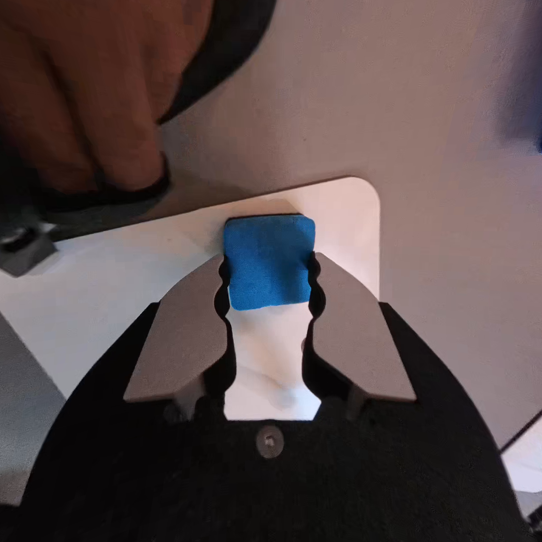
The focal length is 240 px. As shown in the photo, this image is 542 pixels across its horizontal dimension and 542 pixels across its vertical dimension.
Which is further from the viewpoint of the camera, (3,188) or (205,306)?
(205,306)

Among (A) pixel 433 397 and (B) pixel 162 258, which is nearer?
(A) pixel 433 397

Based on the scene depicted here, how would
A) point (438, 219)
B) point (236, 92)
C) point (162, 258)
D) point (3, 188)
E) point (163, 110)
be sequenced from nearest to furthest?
1. point (3, 188)
2. point (163, 110)
3. point (236, 92)
4. point (162, 258)
5. point (438, 219)

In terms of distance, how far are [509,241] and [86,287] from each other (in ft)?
0.957

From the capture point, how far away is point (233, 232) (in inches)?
5.07

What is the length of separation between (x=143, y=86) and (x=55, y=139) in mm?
24

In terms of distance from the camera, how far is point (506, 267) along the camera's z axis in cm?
19.0

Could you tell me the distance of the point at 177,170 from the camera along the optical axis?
0.128 meters

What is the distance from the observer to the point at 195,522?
39 millimetres

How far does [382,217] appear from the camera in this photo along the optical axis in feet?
0.514

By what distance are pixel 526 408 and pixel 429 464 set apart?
13.88 inches

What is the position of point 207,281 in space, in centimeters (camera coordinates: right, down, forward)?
(-2.8, 0.4, 10.4)

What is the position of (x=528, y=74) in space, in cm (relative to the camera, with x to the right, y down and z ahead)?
(14.7, -11.3, 14.0)

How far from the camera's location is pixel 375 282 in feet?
0.570

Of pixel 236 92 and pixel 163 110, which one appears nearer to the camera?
pixel 163 110

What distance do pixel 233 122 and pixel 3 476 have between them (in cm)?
30.5

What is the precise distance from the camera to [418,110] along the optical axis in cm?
13.7

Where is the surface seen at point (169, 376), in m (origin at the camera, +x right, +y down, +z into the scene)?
(-0.028, 0.029, 0.066)

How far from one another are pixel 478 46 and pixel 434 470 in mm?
196

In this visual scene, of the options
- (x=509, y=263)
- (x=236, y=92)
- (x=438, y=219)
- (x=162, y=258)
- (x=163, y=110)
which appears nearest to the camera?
(x=163, y=110)

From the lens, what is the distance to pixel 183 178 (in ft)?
0.425

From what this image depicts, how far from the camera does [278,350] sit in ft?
0.594

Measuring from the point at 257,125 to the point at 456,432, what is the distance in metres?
0.143
